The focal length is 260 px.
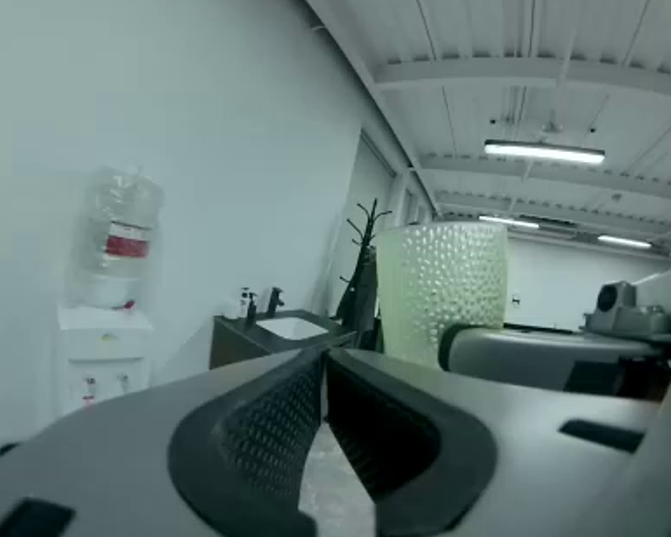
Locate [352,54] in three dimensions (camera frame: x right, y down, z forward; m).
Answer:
(0.150, -1.575, 1.570)

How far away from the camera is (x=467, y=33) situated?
1318mm

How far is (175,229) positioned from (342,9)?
1784 mm

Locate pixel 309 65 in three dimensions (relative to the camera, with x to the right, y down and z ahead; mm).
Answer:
(-165, -1360, 1446)

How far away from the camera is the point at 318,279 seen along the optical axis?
2.215m

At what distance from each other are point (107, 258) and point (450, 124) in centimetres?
325.5

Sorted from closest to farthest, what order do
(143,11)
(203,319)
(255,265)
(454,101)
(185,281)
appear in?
(143,11) → (185,281) → (203,319) → (255,265) → (454,101)

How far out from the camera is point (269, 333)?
133.5 centimetres

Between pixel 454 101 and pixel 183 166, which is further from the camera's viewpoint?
pixel 454 101

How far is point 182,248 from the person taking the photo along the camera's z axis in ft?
3.555

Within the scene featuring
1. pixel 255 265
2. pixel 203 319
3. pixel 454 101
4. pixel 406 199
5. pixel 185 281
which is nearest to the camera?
pixel 185 281

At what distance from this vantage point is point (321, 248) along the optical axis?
7.020 ft

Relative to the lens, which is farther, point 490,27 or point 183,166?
point 490,27

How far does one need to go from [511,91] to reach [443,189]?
10.508ft

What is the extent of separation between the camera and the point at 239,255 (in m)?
1.405

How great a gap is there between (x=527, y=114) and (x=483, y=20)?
126.4cm

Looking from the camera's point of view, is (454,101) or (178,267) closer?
(178,267)

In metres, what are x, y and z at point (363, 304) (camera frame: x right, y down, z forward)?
(0.210, 0.272, 1.991)

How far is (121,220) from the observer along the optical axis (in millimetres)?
631

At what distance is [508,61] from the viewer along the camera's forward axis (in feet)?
4.559

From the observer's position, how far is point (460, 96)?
2.083m

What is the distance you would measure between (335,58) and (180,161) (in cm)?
153.2

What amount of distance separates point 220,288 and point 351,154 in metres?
1.614
